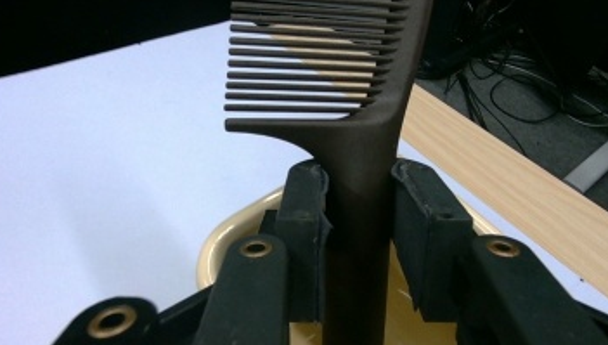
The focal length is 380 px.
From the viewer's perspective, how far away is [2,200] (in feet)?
0.821

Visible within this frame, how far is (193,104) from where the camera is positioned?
1.058 ft

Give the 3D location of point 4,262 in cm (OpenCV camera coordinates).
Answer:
(-16.8, 5.1, 22.2)

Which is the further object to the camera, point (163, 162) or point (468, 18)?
point (468, 18)

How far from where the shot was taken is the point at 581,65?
1269 millimetres

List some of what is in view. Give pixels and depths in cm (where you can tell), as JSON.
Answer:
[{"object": "cream cup", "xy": [220, 250]}, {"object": "dark comb", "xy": [342, 65], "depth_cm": 9.2}]

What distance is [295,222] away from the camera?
72mm

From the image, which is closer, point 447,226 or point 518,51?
point 447,226

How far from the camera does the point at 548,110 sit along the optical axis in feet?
4.729

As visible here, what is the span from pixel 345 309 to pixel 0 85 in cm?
36.6

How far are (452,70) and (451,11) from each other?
0.835ft

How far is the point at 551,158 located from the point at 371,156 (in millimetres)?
1444

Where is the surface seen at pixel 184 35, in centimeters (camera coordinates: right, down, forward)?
(-12.4, -14.3, 39.8)

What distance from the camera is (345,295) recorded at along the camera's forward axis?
0.306 ft

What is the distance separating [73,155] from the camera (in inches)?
10.95

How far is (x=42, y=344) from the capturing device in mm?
193

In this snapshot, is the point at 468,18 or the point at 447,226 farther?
the point at 468,18

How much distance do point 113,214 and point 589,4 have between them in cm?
157.1
